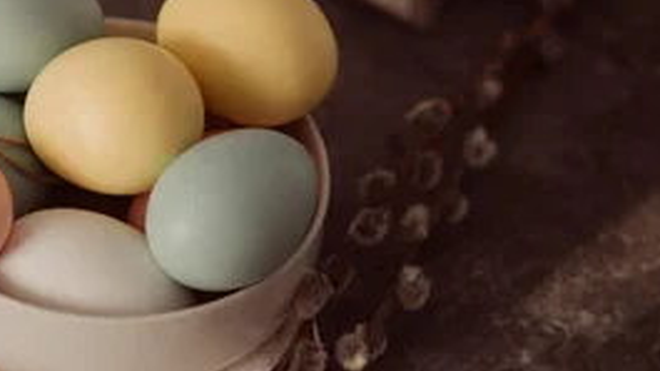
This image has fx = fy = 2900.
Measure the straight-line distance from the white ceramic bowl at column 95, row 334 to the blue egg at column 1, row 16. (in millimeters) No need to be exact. 103 millimeters
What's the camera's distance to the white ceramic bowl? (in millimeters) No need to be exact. 833 millimeters
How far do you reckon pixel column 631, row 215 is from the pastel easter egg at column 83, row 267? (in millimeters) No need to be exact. 218 millimeters
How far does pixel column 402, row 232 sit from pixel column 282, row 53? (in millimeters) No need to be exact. 87 millimeters
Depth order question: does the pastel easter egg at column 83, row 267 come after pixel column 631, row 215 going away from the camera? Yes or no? no
